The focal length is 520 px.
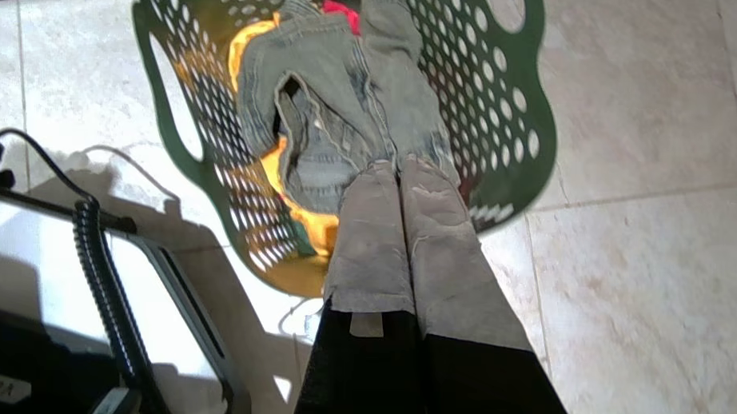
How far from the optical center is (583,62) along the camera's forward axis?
2.517 ft

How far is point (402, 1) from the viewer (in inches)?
23.87

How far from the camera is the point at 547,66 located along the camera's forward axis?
2.504ft

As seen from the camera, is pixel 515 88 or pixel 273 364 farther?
pixel 273 364

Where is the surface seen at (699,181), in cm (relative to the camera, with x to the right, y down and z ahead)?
(48.2, -3.7, 75.9)

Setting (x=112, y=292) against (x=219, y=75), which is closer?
(x=112, y=292)

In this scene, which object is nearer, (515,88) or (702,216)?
(515,88)

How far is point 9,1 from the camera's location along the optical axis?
0.720 m

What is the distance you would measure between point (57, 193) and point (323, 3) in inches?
17.71

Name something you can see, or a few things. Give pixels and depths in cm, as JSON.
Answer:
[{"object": "laundry basket", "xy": [504, 90], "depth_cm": 47.4}]

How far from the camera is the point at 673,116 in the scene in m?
0.766

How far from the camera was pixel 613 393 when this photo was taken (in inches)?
28.45

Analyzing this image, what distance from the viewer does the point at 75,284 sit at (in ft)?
1.489

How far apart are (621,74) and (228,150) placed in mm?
590

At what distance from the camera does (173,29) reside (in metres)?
0.474

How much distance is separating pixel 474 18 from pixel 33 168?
2.020ft

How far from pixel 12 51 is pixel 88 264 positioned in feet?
1.578

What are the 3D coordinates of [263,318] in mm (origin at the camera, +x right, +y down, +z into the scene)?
(-141, 148, 692)
